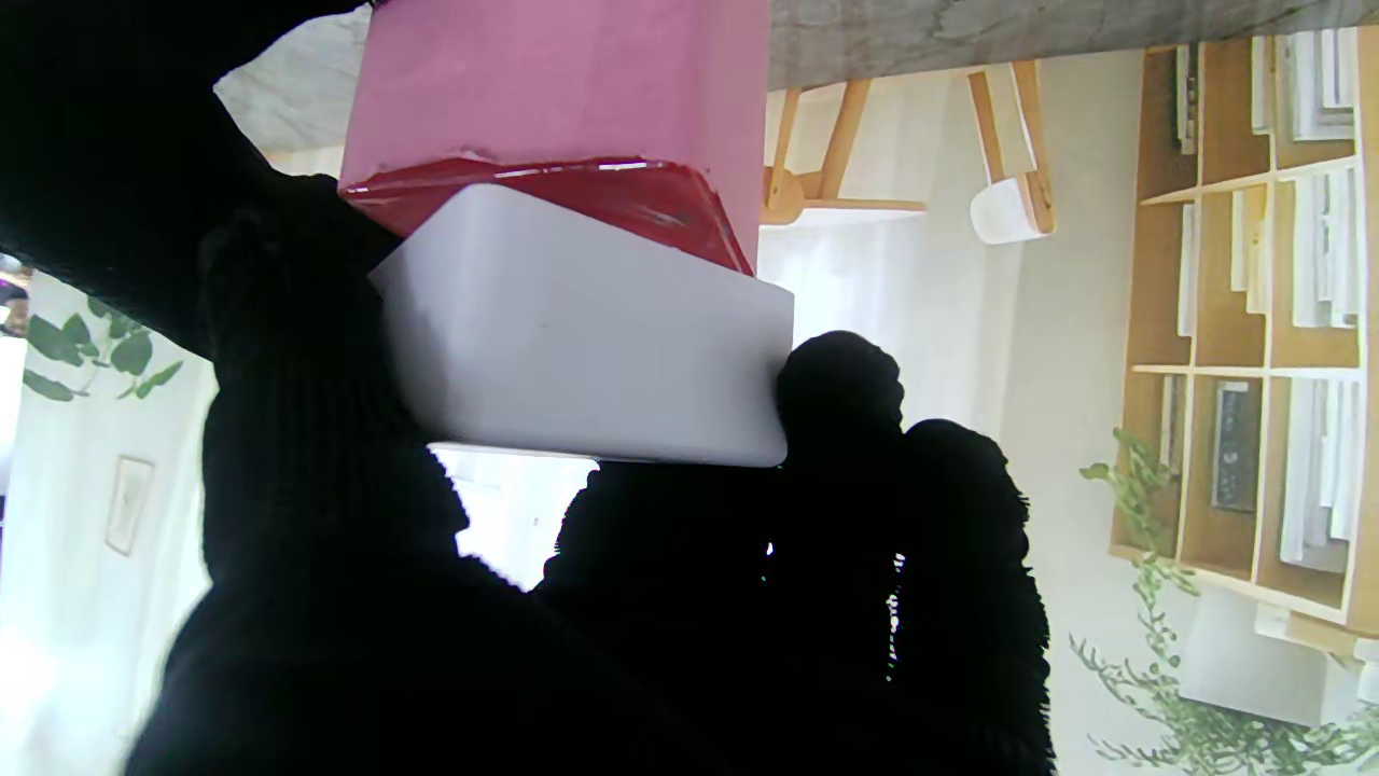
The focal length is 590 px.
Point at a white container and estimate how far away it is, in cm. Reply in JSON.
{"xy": [586, 343], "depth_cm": 8.6}
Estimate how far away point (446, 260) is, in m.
0.079
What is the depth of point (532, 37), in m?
0.089
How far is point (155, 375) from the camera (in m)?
0.821
